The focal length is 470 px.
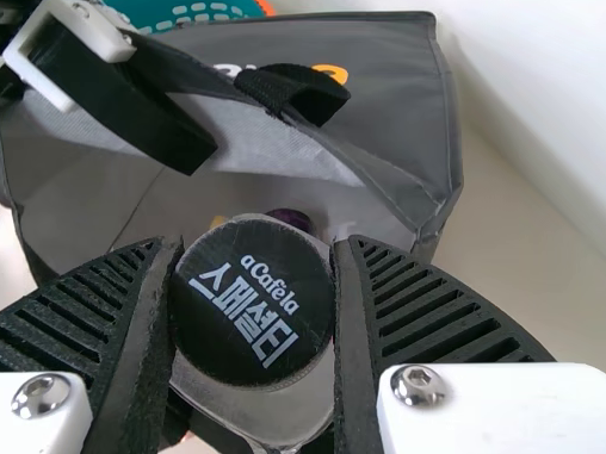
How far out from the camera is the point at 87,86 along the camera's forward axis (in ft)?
0.650

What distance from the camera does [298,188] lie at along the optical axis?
1.546 feet

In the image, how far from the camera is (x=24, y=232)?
0.237 m

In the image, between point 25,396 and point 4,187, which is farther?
point 4,187

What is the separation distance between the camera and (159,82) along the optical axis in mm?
232

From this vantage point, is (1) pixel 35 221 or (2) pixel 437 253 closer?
(1) pixel 35 221

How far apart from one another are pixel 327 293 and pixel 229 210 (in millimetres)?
362

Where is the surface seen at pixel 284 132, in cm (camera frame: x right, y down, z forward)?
(-0.9, -4.7, 23.4)

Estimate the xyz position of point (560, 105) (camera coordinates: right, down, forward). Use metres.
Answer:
(0.221, -0.105, 0.403)

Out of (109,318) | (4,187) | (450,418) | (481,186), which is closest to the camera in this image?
(450,418)

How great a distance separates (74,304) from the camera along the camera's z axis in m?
0.088

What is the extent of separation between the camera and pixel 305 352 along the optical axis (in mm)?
100

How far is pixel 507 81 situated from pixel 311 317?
430 millimetres

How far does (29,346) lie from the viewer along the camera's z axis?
77 millimetres

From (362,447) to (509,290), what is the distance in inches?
15.94

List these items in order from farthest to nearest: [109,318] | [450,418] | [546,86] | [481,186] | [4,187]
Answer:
[481,186] > [546,86] > [4,187] > [109,318] > [450,418]

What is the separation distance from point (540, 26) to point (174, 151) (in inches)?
12.97

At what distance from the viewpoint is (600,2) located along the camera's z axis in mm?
329

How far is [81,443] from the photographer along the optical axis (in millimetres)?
61

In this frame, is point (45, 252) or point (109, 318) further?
point (45, 252)

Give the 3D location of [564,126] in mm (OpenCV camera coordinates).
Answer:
(227, -87, 408)

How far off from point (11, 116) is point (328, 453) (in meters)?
0.264

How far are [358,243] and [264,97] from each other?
0.121 metres
